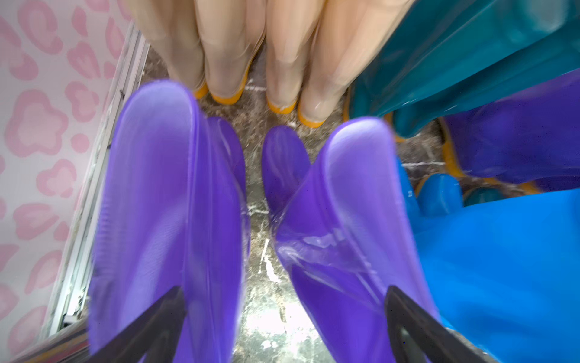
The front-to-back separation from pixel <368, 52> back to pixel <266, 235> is 16 cm.
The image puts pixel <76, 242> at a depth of 36 cm.
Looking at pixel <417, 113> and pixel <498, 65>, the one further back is pixel <417, 113>.
